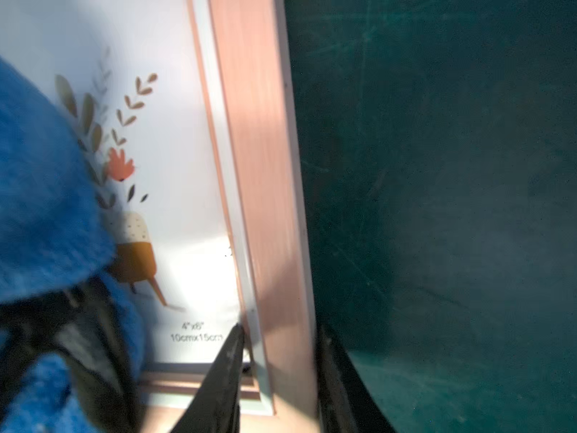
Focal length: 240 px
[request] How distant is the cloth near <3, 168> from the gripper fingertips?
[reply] approx. 97 mm
